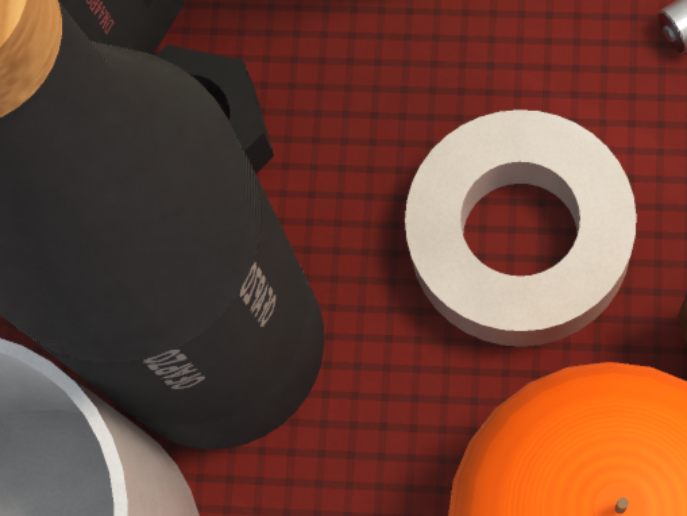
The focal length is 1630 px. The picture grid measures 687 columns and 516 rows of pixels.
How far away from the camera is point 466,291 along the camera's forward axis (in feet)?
1.414

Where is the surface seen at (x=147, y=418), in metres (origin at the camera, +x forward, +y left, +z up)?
(0.406, 0.048, -0.040)

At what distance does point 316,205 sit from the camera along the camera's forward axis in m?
0.462

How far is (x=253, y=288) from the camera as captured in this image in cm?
34.6

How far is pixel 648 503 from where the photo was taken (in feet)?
1.175

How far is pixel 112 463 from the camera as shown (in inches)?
14.09

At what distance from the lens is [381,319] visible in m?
0.451

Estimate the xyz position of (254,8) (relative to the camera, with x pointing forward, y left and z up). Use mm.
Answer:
(480, 26, 73)

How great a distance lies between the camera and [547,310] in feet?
1.402

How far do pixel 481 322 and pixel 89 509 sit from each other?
117 millimetres

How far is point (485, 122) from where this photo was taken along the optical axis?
443mm

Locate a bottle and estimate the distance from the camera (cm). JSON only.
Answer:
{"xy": [80, 178], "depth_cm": 27.6}
